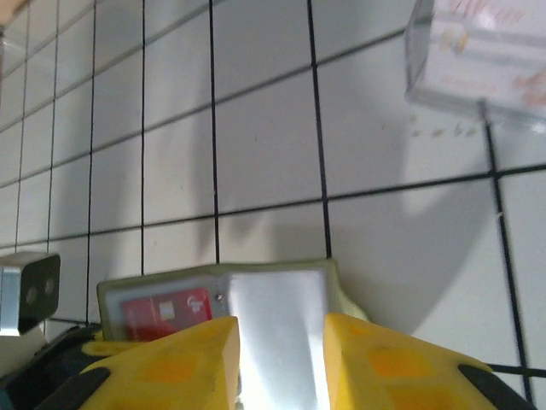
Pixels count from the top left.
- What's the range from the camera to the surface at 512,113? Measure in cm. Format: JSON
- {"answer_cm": 17.5}
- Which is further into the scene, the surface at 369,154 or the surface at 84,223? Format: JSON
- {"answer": "surface at 84,223"}
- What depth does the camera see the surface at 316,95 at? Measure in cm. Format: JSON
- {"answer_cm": 24.4}
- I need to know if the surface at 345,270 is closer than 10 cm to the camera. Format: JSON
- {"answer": false}
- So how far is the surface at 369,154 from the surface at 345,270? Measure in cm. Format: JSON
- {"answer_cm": 7.7}
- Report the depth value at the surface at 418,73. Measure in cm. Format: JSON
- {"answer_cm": 20.5}
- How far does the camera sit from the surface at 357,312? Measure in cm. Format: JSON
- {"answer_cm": 20.7}
